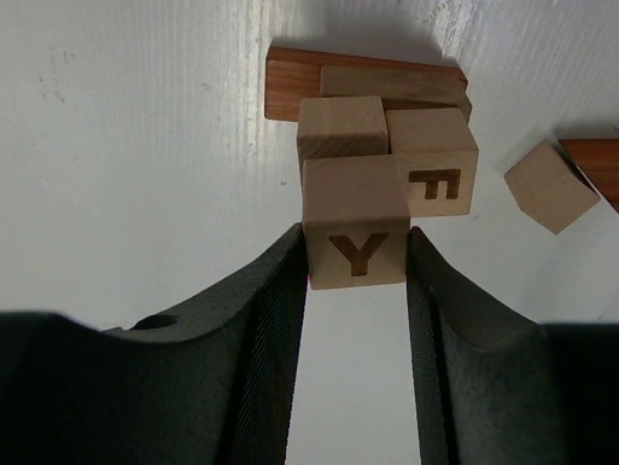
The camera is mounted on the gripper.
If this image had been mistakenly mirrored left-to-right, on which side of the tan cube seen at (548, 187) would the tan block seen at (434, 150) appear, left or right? right
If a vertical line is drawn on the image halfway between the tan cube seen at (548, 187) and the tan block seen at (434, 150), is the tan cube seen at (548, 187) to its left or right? right
